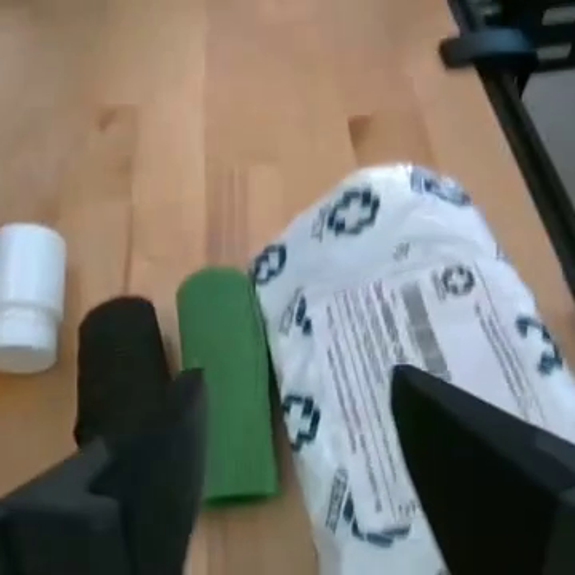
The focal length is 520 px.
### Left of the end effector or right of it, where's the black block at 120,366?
Left.

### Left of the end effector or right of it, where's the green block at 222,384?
Left.

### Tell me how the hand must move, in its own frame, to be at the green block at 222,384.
2.1 centimetres left, 5.7 centimetres down and 9.9 centimetres forward.

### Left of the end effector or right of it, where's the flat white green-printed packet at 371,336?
Right.

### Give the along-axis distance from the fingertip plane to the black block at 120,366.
11.0 centimetres.

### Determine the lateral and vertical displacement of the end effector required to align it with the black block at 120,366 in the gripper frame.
6.7 centimetres left and 5.5 centimetres down.

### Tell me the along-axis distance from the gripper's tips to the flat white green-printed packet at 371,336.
9.6 centimetres.

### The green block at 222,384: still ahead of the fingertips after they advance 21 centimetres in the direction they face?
No.

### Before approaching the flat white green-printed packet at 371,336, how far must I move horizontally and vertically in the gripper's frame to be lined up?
4.0 centimetres right and 3.3 centimetres down.

